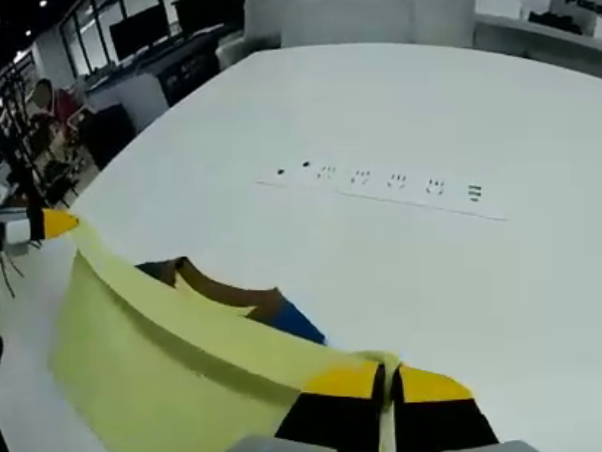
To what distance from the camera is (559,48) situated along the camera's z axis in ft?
4.31

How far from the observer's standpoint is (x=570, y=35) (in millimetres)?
939

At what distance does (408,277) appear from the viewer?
237 millimetres

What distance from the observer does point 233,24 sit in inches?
81.24

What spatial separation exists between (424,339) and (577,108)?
1.717 ft

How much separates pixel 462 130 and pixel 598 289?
0.28 metres

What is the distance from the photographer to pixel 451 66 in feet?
1.76

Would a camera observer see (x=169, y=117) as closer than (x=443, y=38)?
Yes

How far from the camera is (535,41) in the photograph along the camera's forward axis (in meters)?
1.38

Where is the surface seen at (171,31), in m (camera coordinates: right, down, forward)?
(-1.823, -2.366, 3.087)

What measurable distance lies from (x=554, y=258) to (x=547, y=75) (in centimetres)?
55.6

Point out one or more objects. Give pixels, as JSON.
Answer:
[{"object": "yellow garment", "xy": [146, 356]}]

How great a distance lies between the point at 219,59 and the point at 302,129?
1910mm

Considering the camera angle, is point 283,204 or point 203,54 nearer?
point 283,204

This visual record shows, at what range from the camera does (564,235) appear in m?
0.21

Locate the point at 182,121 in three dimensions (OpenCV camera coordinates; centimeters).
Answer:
(-26.7, -21.8, 60.7)

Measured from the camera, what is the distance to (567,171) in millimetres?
265

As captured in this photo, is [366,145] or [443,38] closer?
[366,145]
